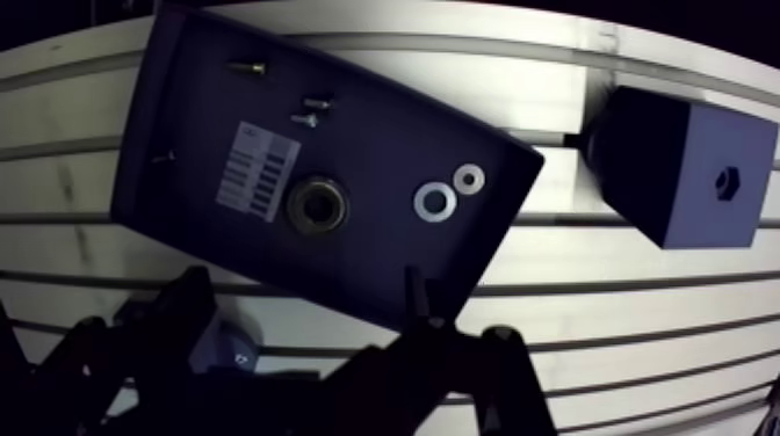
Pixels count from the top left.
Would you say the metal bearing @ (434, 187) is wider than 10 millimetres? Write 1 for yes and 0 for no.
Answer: 1
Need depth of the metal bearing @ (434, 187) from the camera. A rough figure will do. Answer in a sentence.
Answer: The metal bearing @ (434, 187) sits 241 millimetres from the camera.
